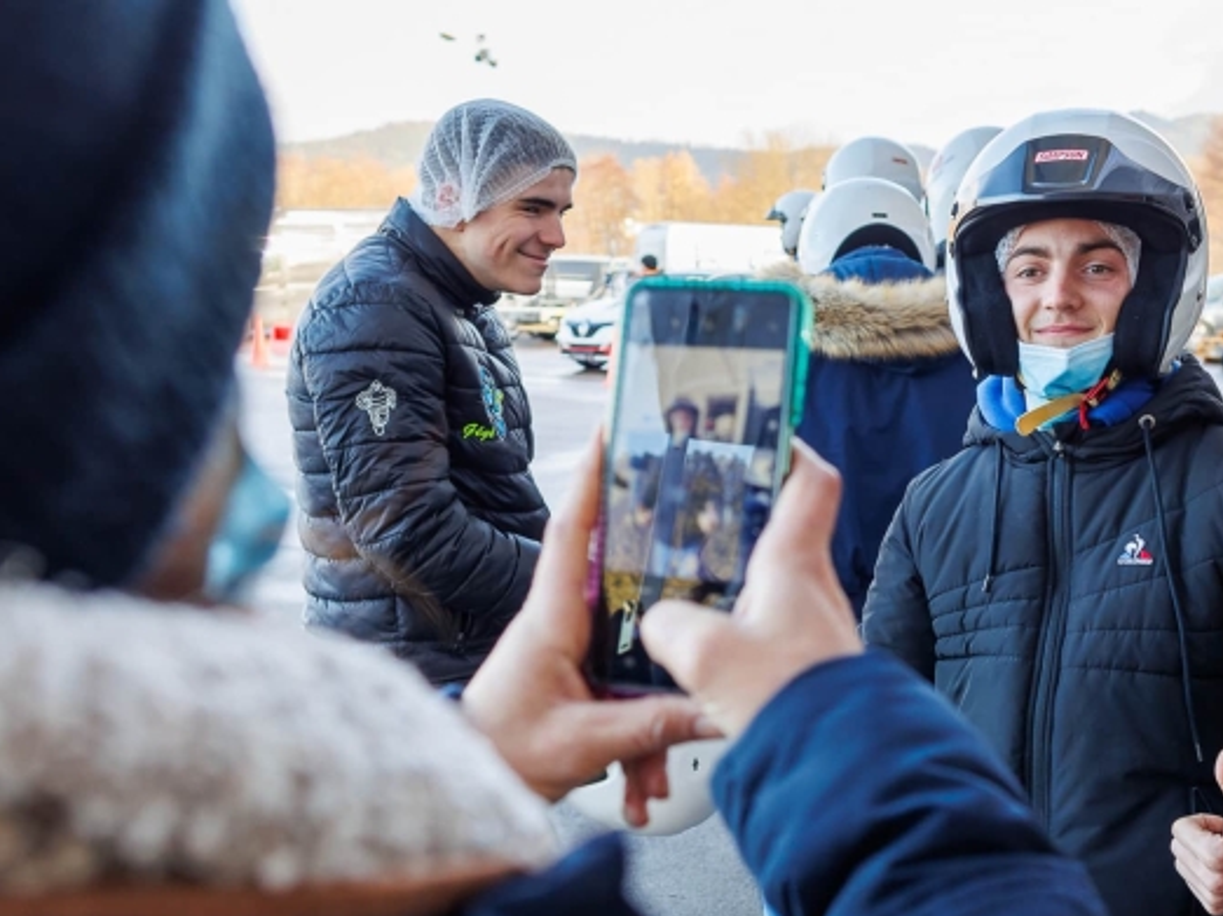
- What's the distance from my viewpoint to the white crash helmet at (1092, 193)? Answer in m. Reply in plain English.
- The white crash helmet at (1092, 193) is at a depth of 1.98 meters.
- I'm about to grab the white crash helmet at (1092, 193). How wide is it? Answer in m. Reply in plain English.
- The white crash helmet at (1092, 193) has a width of 0.27 meters.
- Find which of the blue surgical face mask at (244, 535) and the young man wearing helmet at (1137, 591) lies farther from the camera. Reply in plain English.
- Measured from the camera, the farther of the blue surgical face mask at (244, 535) and the young man wearing helmet at (1137, 591) is the young man wearing helmet.
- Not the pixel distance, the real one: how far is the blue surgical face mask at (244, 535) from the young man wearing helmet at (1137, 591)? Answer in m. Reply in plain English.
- Taking depth into account, the blue surgical face mask at (244, 535) and the young man wearing helmet at (1137, 591) are 1.14 meters apart.
